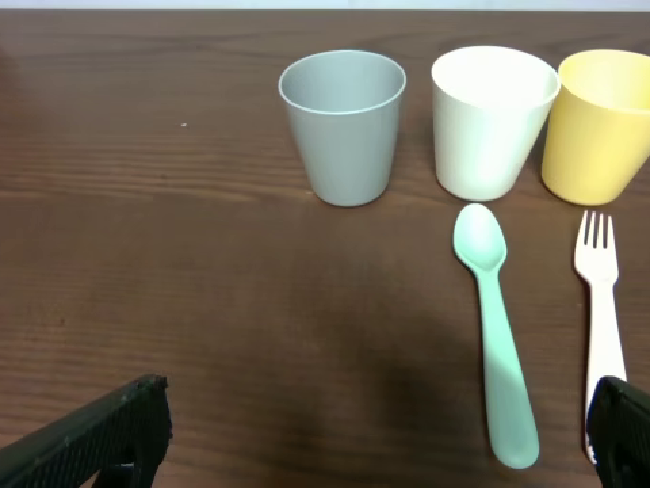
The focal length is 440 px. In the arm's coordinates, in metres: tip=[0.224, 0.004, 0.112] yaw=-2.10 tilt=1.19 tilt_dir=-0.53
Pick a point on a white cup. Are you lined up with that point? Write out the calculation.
White cup: at (494, 82)
Spot straight below the gripper: below the image
Error right in the image: about 0.084 m
Error up in the image: about 0.250 m
Image right, in the arm's axes = (cos(yaw), sin(yaw)) = (cos(-2.10), sin(-2.10)) = (-0.505, -0.863)
Image up, in the arm's axes = (-sin(yaw), cos(yaw)) = (0.863, -0.505)
Move = error right * image right + error up * image up = 0.084 * (-0.505, -0.863) + 0.250 * (0.863, -0.505) = (0.173, -0.199) m
Goal = tip + move = (0.224, 0.004) + (0.173, -0.199) = (0.397, -0.195) m
Distance to move = sqrt(0.173^2 + (-0.199)^2) = 0.264 m
Lined up (within 0.02 m)? 0.264 >= 0.02, so no
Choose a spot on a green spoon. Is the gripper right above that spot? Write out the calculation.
Green spoon: at (480, 239)
Spot straight below the gripper: below the image
Error right in the image: about 0.068 m
Error up in the image: about 0.153 m
Image right, in the arm's axes = (cos(yaw), sin(yaw)) = (cos(-2.10), sin(-2.10)) = (-0.505, -0.863)
Image up, in the arm's axes = (-sin(yaw), cos(yaw)) = (0.863, -0.505)
Move = error right * image right + error up * image up = 0.068 * (-0.505, -0.863) + 0.153 * (0.863, -0.505) = (0.098, -0.136) m
Goal = tip + move = (0.224, 0.004) + (0.098, -0.136) = (0.322, -0.132) m
Distance to move = sqrt(0.098^2 + (-0.136)^2) = 0.168 m
Lined up (within 0.02 m)? 0.168 >= 0.02, so no
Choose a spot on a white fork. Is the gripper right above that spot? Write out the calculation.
White fork: at (596, 269)
Spot straight below the gripper: below the image
Error right in the image: about 0.137 m
Error up in the image: about 0.131 m
Image right, in the arm's axes = (cos(yaw), sin(yaw)) = (cos(-2.10), sin(-2.10)) = (-0.505, -0.863)
Image up, in the arm's axes = (-sin(yaw), cos(yaw)) = (0.863, -0.505)
Move = error right * image right + error up * image up = 0.137 * (-0.505, -0.863) + 0.131 * (0.863, -0.505) = (0.044, -0.184) m
Goal = tip + move = (0.224, 0.004) + (0.044, -0.184) = (0.268, -0.180) m
Distance to move = sqrt(0.044^2 + (-0.184)^2) = 0.189 m
Lined up (within 0.02 m)? 0.189 >= 0.02, so no
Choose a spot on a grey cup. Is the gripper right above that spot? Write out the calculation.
Grey cup: at (340, 86)
Spot straight below the gripper: below the image
Error right in the image: about -0.022 m
Error up in the image: about 0.244 m
Image right, in the arm's axes = (cos(yaw), sin(yaw)) = (cos(-2.10), sin(-2.10)) = (-0.505, -0.863)
Image up, in the arm's axes = (-sin(yaw), cos(yaw)) = (0.863, -0.505)
Move = error right * image right + error up * image up = -0.022 * (-0.505, -0.863) + 0.244 * (0.863, -0.505) = (0.222, -0.104) m
Goal = tip + move = (0.224, 0.004) + (0.222, -0.104) = (0.446, -0.100) m
Distance to move = sqrt(0.222^2 + (-0.104)^2) = 0.245 m
Lined up (within 0.02 m)? 0.245 >= 0.02, so no
